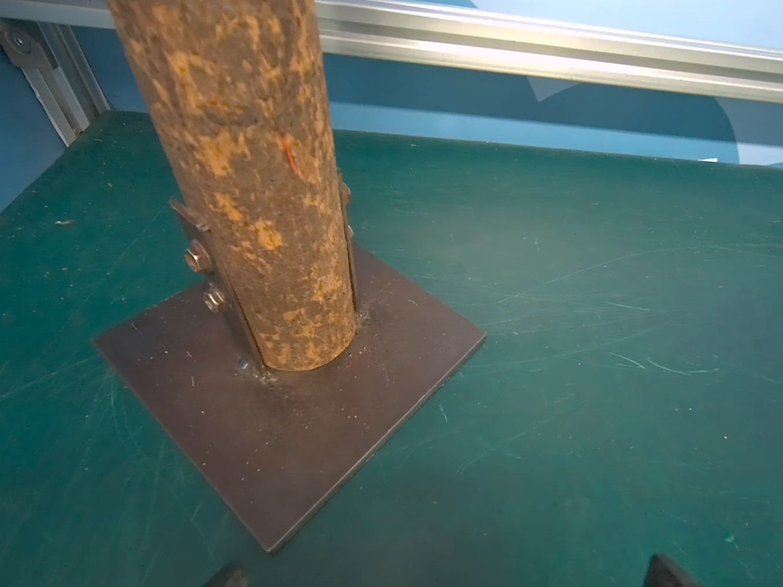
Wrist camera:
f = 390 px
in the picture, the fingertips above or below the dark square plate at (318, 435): below
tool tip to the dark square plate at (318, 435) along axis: 7.4 cm
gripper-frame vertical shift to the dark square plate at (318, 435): down 2.9 cm
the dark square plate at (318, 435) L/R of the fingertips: left
